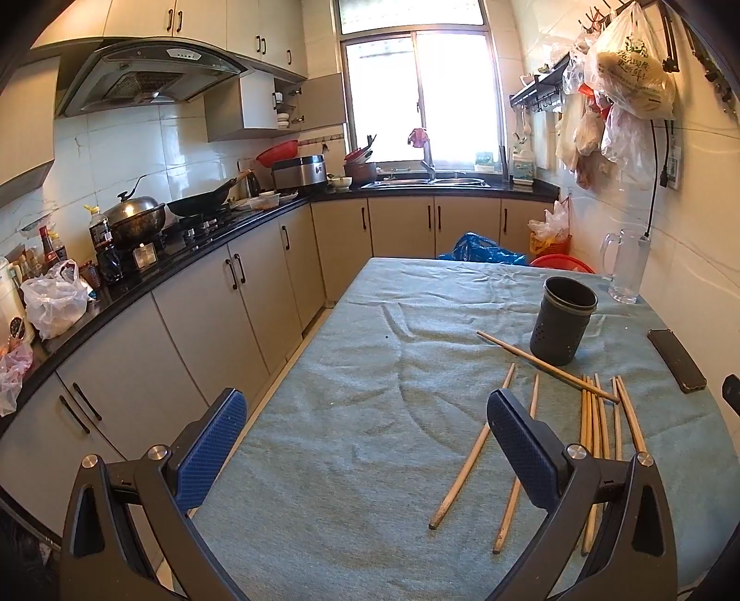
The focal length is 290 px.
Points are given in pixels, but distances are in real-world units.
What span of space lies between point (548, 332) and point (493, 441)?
0.17m

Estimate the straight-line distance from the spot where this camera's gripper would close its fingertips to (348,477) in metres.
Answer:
0.16

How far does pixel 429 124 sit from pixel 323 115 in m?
0.78

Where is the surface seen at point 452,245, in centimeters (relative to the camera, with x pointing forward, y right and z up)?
(151.3, 47.2, 35.2)

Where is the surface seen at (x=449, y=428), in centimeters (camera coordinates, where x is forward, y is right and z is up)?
(27.4, 8.6, -12.7)

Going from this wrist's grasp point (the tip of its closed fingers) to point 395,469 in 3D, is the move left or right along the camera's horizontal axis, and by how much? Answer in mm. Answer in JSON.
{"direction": "right", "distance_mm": 26}

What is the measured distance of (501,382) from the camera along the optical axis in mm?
322

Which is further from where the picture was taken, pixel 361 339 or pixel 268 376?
pixel 268 376

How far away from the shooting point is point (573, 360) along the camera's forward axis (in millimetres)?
330

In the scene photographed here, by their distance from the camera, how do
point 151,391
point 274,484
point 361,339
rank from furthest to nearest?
point 151,391 > point 361,339 > point 274,484

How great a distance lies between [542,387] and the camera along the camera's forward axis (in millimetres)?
301

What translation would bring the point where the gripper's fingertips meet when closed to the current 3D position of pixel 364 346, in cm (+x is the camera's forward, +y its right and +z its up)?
(28.0, -0.4, -2.1)

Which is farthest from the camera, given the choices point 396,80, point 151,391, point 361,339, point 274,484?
point 396,80

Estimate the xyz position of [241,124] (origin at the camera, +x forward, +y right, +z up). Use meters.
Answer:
(1.222, -0.702, 1.019)

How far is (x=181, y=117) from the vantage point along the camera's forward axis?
1.06 meters

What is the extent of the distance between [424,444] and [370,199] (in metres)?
1.45

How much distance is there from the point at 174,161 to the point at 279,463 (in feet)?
5.22

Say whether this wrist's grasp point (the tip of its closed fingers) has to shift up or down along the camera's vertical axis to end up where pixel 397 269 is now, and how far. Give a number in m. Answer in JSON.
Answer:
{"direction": "up", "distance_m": 0.124}

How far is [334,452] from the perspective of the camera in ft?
0.85

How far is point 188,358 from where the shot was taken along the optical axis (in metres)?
0.81

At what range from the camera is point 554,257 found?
907 mm

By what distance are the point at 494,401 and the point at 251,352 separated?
122.7 cm

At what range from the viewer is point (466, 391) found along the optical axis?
0.32 metres

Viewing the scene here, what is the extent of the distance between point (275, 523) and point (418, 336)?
0.32m

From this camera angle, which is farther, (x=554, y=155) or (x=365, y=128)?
(x=365, y=128)

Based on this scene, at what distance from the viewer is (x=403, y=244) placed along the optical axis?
1585mm

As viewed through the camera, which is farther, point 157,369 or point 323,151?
point 323,151
